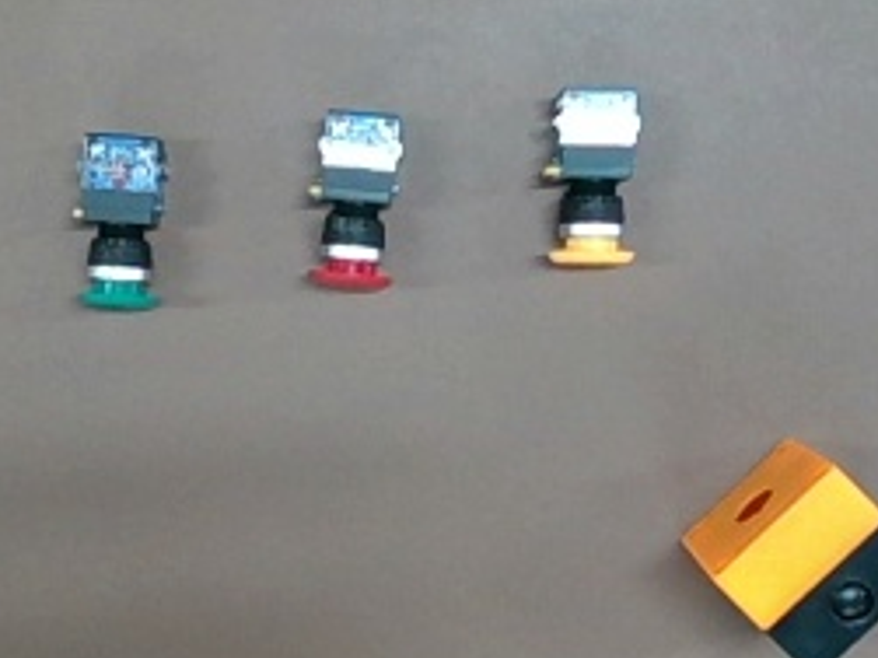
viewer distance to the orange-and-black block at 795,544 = 0.578m.
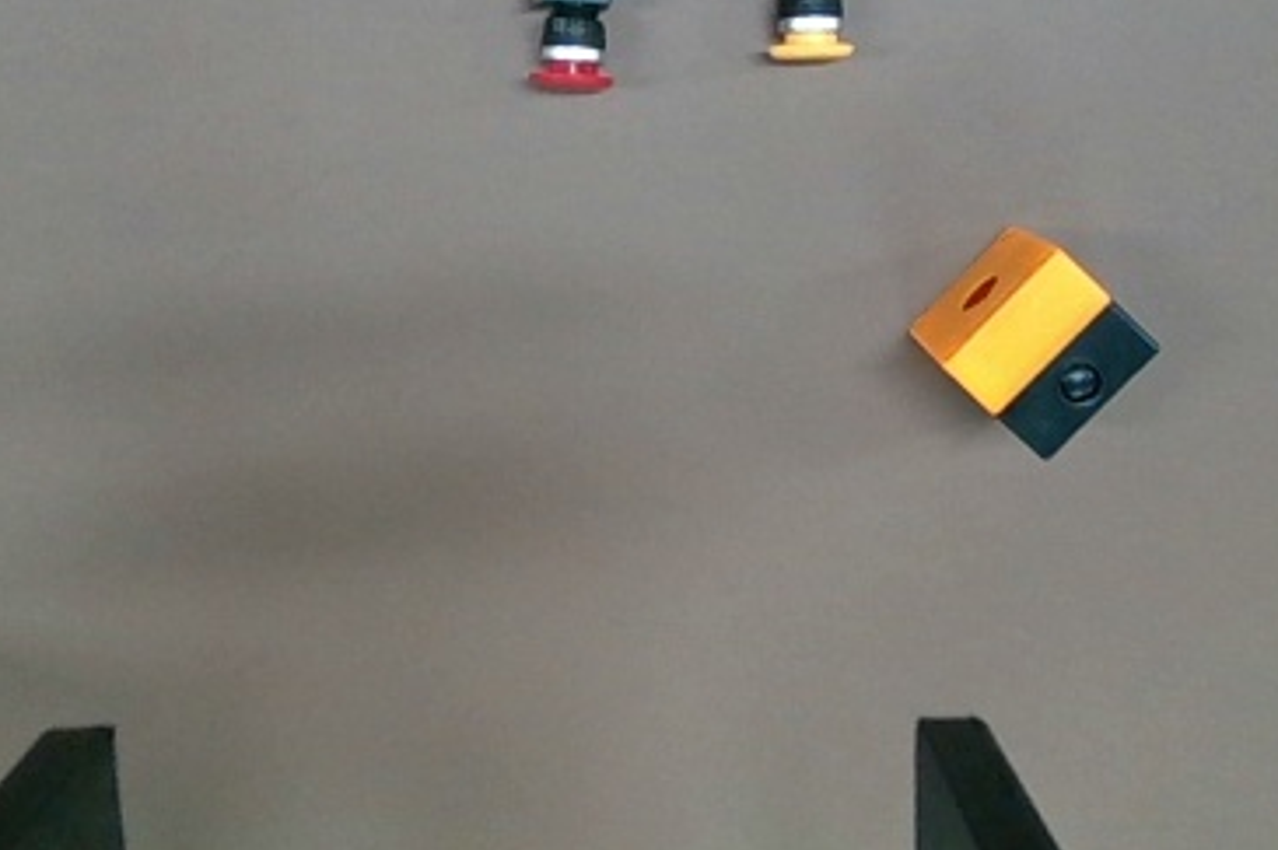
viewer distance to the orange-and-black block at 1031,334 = 0.583m.
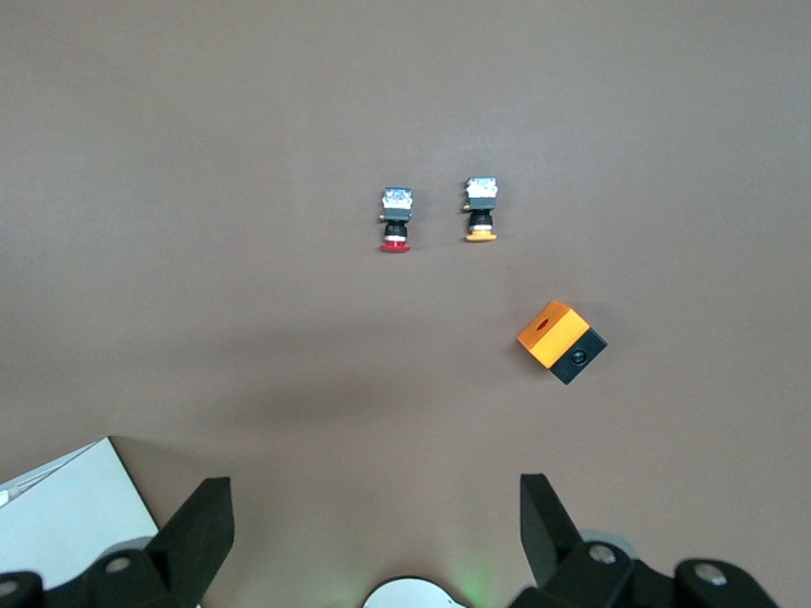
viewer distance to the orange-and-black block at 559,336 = 0.585m.
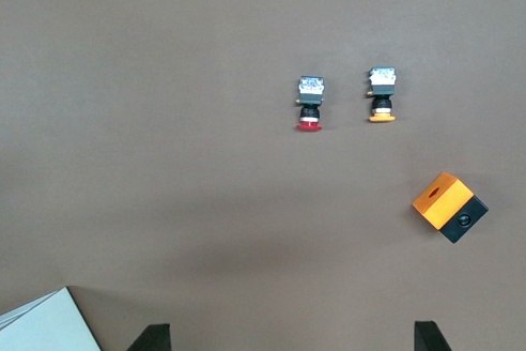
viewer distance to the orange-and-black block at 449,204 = 0.584m.
